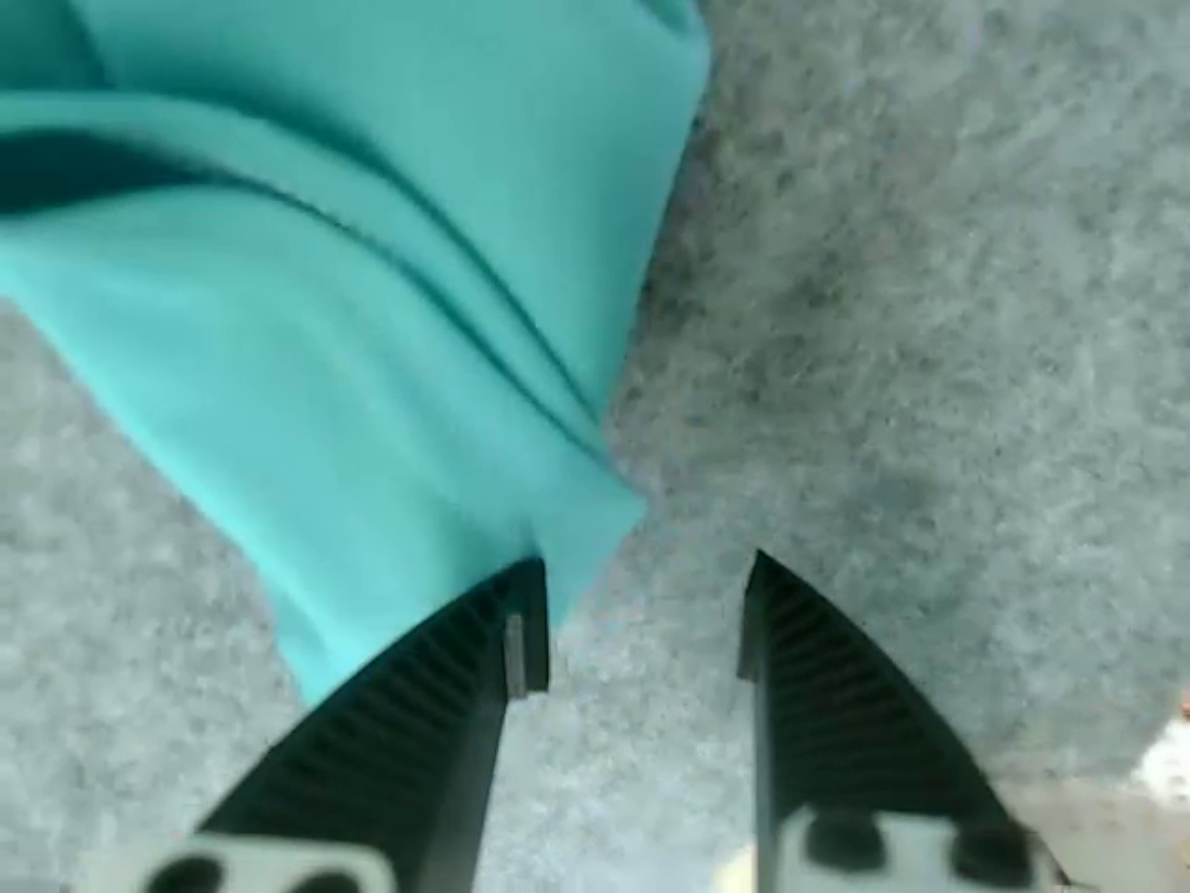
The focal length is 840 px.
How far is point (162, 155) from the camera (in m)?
0.126
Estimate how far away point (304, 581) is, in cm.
16.0
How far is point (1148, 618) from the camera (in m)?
0.184
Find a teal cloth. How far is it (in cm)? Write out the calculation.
Position in the image: (356, 317)
Endpoints: (56, 351), (621, 351)
Size in the image = 621 - 56 = 565 px
Physical size ≈ 9.2 cm
Distance = focal length * physical size / size in the image = 840 * 9.2 / 565 = 13.7 cm
